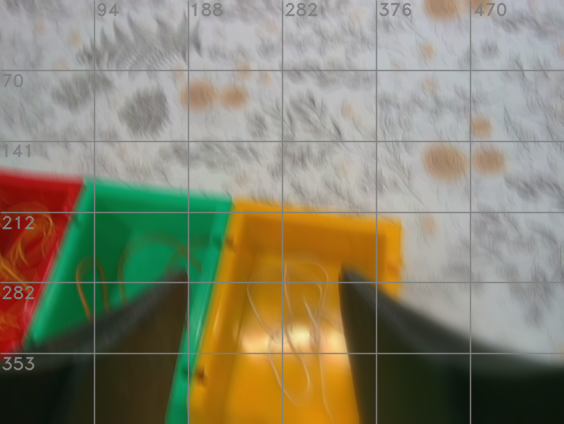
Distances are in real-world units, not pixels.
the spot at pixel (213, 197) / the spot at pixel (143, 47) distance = 28.2 centimeters.
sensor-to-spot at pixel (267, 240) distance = 31.9 centimeters.
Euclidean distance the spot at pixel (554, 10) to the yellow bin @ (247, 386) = 49.8 centimeters.
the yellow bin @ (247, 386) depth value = 30.7 centimeters.
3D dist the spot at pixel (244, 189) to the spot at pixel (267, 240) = 8.1 centimeters.
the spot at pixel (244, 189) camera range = 38.2 centimeters.
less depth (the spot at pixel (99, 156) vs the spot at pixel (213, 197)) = The spot at pixel (213, 197).
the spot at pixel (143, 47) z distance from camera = 47.1 centimeters.
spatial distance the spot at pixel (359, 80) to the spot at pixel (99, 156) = 28.4 centimeters.
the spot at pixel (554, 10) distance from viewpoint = 44.6 centimeters.
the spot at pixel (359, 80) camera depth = 42.6 centimeters.
